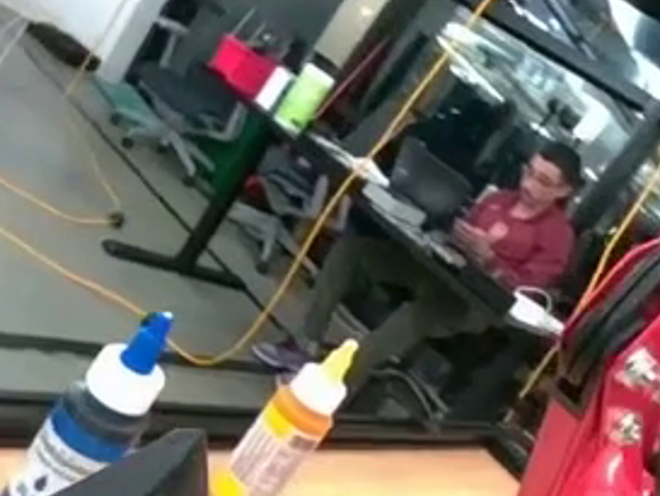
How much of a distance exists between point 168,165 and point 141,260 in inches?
46.28

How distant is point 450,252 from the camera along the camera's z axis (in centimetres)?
217.5

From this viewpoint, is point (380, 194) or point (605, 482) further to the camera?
point (380, 194)

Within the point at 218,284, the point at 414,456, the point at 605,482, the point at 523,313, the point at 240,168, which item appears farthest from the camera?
the point at 218,284

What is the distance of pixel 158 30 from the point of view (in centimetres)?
418.7

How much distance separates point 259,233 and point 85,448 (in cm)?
339.0

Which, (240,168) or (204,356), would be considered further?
(240,168)

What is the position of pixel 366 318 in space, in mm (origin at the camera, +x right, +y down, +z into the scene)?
(141, 277, 3040)

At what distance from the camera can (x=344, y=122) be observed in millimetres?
2708

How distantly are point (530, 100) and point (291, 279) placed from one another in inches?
48.95

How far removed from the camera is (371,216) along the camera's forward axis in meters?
2.203

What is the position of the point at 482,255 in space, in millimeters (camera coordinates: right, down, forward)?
(469, 27, 2416)

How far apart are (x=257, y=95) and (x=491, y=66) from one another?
1.194 meters

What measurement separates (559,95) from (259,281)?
1449 mm

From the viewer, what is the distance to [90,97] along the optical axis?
417.2 cm

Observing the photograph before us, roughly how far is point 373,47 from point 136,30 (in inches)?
58.57

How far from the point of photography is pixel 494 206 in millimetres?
2554

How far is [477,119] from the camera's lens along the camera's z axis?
10.679ft

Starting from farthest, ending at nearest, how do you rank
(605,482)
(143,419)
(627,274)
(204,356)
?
(204,356) → (605,482) → (143,419) → (627,274)

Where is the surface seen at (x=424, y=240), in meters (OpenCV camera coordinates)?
(0.254, -0.015, 2.120)

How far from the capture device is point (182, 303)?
284.1cm

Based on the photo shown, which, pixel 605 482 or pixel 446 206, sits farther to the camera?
pixel 446 206

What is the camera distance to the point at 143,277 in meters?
2.871
